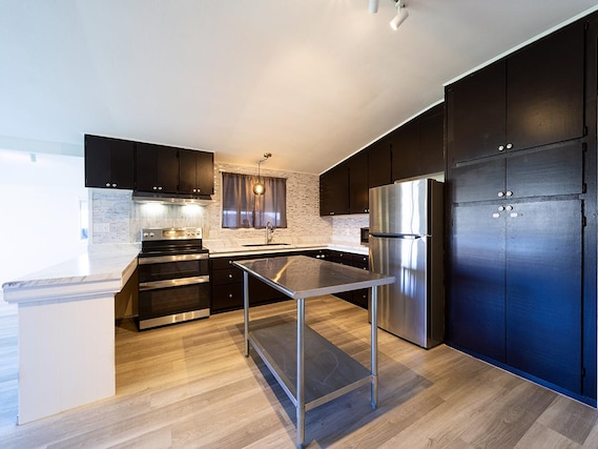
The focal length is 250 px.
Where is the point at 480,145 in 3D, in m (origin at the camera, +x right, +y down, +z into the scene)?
(1.67, -0.72, 2.25)

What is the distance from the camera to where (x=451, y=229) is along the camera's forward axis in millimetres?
2498

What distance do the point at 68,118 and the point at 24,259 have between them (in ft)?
14.4

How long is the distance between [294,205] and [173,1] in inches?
134

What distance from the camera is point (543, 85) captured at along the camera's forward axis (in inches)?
73.5

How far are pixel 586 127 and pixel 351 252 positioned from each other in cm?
264

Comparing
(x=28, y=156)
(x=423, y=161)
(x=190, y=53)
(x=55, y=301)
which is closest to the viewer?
(x=55, y=301)

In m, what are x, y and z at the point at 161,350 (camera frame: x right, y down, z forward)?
(-1.36, 1.25, 2.50)

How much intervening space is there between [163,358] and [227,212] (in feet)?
7.49

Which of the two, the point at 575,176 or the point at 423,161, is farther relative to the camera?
the point at 423,161

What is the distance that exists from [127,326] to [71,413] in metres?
1.56

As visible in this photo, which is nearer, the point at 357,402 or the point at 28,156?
the point at 357,402

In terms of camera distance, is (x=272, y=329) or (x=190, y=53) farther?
(x=272, y=329)

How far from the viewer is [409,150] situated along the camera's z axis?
3.23m

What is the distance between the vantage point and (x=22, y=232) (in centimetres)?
509

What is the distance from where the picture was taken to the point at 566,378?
1764 mm

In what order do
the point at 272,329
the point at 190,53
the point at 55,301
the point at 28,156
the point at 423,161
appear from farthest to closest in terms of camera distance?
the point at 28,156 > the point at 423,161 > the point at 272,329 > the point at 190,53 > the point at 55,301

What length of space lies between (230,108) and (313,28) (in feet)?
4.06

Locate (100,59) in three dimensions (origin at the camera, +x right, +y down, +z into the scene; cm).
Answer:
(-155, -129, 197)

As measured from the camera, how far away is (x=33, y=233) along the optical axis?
5.18 meters

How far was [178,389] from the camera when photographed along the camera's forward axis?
75.1 inches

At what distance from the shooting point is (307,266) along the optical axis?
2165 mm

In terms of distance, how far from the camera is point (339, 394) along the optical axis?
1547 millimetres
